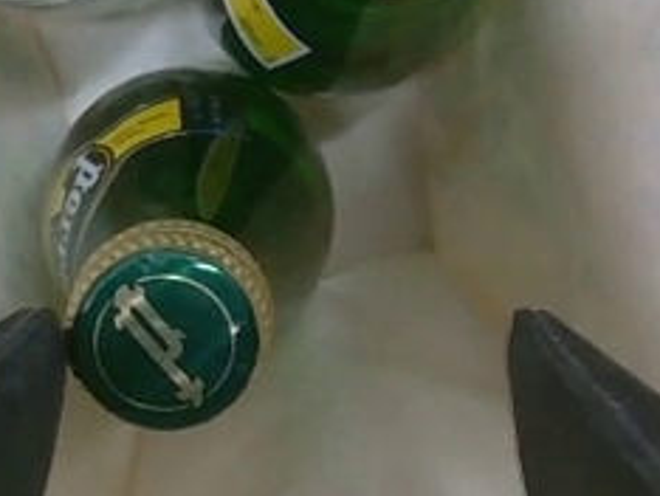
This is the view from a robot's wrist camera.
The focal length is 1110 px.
For horizontal centring in the image, the green bottle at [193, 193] has to move to the right.
Vertical direction in the photo, the green bottle to the green-and-gold cap at [167, 333]: down.
